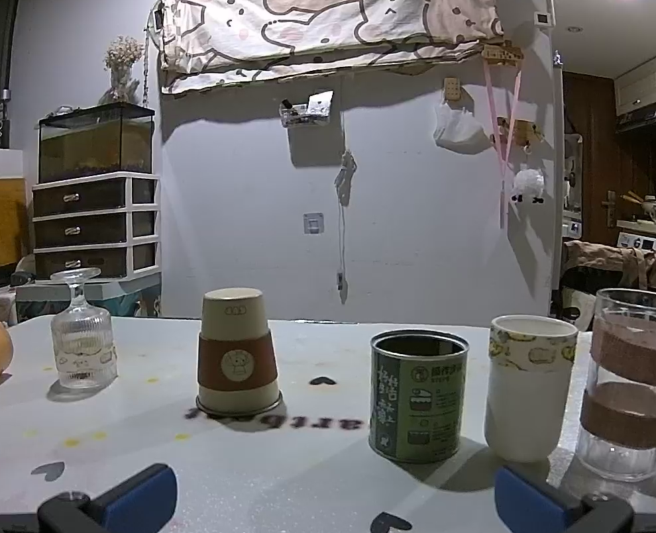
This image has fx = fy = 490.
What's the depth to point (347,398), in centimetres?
Along the camera's viewing axis, point (347,398) is 45 centimetres out.

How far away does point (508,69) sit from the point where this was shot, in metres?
Looking through the camera, point (508,69) is about 1.18 metres away.

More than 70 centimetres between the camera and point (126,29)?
yes

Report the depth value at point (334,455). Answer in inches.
Along the camera's viewing axis, point (334,455) is 14 inches out.

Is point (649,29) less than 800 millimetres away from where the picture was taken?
no

